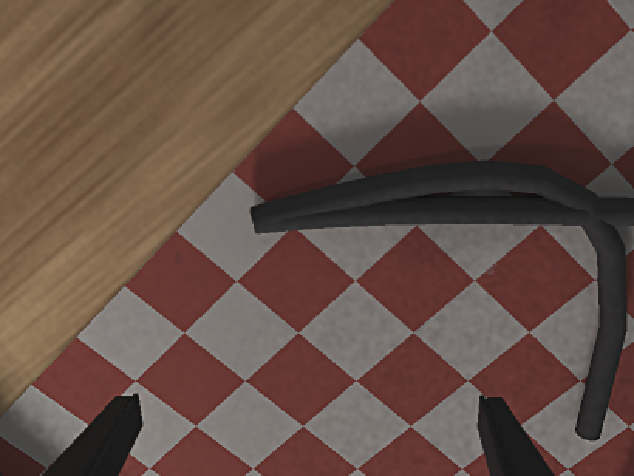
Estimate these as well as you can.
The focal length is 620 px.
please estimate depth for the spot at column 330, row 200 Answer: Approximately 13.0 cm
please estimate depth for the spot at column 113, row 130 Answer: Approximately 13.4 cm
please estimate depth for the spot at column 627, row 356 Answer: Approximately 14.7 cm
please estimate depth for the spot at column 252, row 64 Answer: Approximately 12.7 cm
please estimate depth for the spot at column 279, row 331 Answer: Approximately 15.0 cm
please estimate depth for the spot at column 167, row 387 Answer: Approximately 15.8 cm
